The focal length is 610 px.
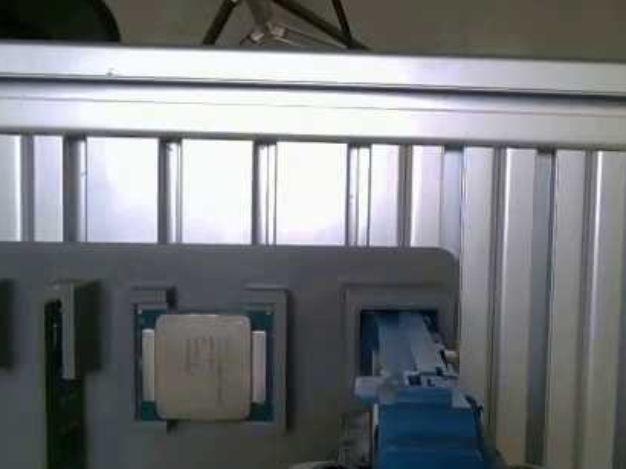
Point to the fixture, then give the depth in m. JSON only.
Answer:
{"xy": [209, 274], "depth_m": 0.249}

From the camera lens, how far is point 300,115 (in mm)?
256

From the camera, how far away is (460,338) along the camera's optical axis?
0.833ft

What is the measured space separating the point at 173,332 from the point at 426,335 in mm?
100

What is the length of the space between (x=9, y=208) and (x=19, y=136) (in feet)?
0.098

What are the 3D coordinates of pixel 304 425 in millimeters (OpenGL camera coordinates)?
(-3, -78, -246)

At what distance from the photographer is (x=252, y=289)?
0.810 feet

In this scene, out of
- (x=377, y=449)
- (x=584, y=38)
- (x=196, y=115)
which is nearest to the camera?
(x=377, y=449)

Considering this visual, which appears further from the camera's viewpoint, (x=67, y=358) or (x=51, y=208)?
(x=51, y=208)

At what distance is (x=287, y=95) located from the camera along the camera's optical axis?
0.256 meters

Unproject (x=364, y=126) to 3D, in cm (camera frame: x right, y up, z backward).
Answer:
(2.2, 4.5, -25.4)

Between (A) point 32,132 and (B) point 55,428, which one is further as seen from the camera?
(A) point 32,132

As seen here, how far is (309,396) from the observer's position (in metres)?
0.246

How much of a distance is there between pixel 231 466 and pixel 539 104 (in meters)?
0.200

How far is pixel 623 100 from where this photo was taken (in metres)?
0.253

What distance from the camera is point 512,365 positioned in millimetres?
254

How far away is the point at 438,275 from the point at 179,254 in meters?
0.106

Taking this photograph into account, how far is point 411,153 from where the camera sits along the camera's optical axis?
0.256 meters
